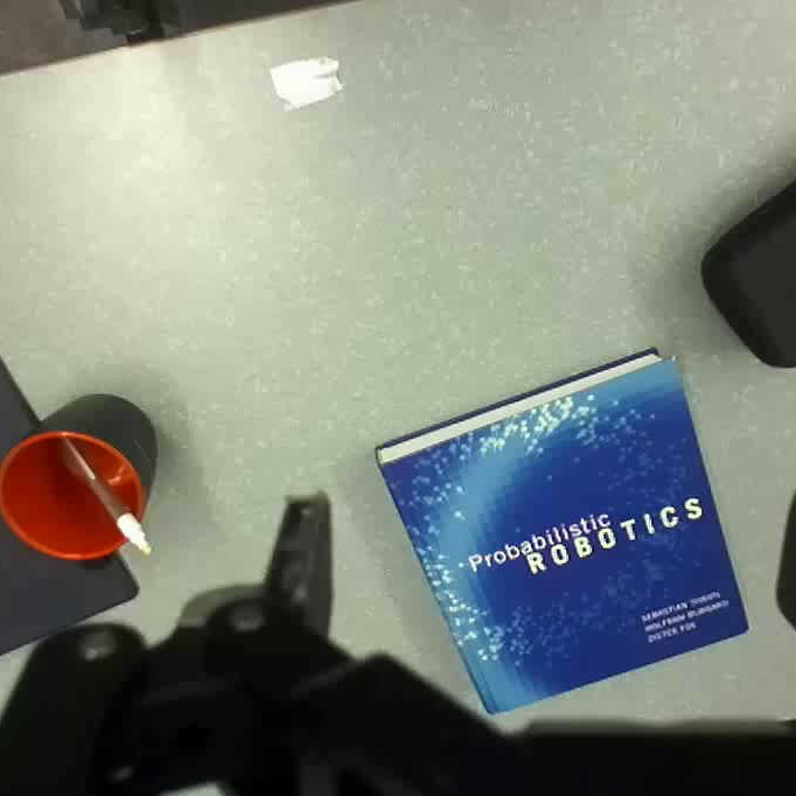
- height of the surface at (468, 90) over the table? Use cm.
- Roughly 0.0 cm.
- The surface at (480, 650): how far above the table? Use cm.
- Roughly 4.7 cm.
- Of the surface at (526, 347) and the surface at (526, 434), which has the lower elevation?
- The surface at (526, 347).
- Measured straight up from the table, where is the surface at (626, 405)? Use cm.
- Roughly 3.8 cm.
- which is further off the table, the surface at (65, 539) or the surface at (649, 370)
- The surface at (65, 539).
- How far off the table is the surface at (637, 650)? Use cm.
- Roughly 4.4 cm.
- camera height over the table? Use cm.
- Roughly 55.9 cm.
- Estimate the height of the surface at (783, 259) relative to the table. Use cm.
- Roughly 4.8 cm.
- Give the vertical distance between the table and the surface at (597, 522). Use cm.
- Roughly 4.3 cm.
